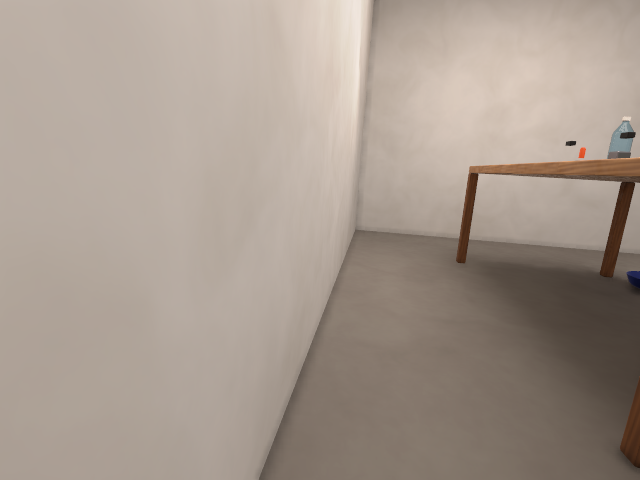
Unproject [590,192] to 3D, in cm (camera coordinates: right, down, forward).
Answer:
(262.4, -46.1, 334.9)

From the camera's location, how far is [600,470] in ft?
2.615

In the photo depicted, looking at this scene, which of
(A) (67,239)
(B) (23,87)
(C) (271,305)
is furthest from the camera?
(C) (271,305)

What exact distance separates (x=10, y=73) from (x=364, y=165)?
3.596 m

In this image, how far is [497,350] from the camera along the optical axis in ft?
4.341

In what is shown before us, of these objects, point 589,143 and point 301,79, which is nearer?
point 301,79

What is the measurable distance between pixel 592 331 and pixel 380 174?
95.83 inches

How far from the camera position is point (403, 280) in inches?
83.10

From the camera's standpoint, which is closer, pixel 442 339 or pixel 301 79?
pixel 301 79

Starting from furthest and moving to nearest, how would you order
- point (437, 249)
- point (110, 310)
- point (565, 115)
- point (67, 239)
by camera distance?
point (565, 115), point (437, 249), point (110, 310), point (67, 239)

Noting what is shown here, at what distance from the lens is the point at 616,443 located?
883mm

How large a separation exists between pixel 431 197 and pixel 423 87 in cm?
108.8

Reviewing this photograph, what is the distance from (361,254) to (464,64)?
217.6cm

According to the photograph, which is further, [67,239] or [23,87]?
[67,239]

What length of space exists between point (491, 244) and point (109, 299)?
3660 mm

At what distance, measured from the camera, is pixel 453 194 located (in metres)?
3.557

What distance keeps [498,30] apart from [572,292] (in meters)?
2.538

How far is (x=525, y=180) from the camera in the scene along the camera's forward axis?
3.422 meters

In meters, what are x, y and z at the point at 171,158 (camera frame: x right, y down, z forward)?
(-0.137, -0.075, 0.318)

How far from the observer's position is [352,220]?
3143 millimetres

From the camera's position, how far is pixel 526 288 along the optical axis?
2.098 meters

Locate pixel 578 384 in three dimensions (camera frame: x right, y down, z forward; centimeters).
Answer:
(84.7, 47.4, 113.2)

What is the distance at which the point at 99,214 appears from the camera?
0.240 m
